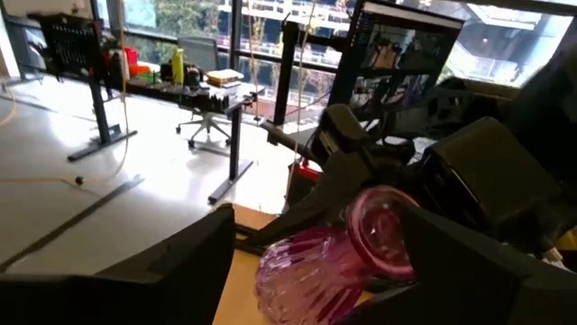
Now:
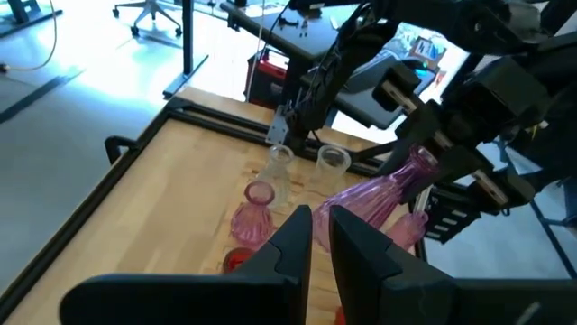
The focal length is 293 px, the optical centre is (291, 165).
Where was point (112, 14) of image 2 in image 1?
[175, 131]
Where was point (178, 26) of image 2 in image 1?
[228, 138]
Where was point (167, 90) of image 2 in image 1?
[212, 196]
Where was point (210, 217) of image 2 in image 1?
out of view
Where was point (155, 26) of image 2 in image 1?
[209, 138]
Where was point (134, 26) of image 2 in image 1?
[191, 140]
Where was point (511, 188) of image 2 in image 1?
moved
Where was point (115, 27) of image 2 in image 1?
[176, 142]
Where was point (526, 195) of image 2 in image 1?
moved
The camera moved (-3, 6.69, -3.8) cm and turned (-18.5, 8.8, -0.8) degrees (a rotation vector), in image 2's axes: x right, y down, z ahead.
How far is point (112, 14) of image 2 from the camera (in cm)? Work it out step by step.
In image 1: (175, 131)
Lens distortion: small
Without the rotation = (175, 131) rotated by (18.5, -8.8, 0.8) degrees = (104, 17)
Disparity in x = 104 − 112 = -8 px, too small to triangulate
Depth by eye ≈ 277.1 cm
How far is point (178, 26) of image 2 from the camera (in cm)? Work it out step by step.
In image 1: (228, 138)
Lens distortion: small
Without the rotation = (228, 138) rotated by (18.5, -8.8, 0.8) degrees = (171, 30)
Disparity in x = 171 − 178 = -7 px, too small to triangulate
Depth by eye ≈ 280.8 cm
